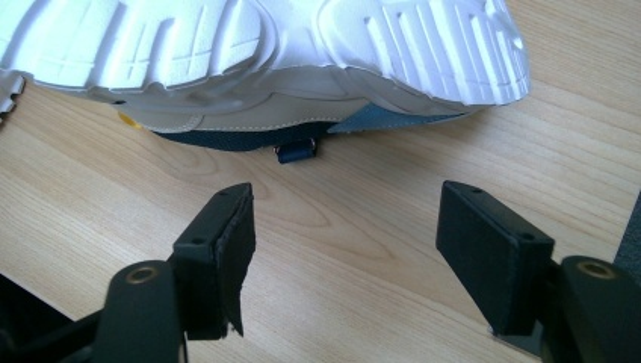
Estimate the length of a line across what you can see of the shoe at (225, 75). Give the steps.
Actual size ≈ 19.0 cm
Opposite edges: (27, 75), (528, 75)
Size in the image = 528 - 27 = 501 px
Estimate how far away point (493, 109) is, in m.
0.191
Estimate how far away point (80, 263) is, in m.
0.201
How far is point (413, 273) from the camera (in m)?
0.180
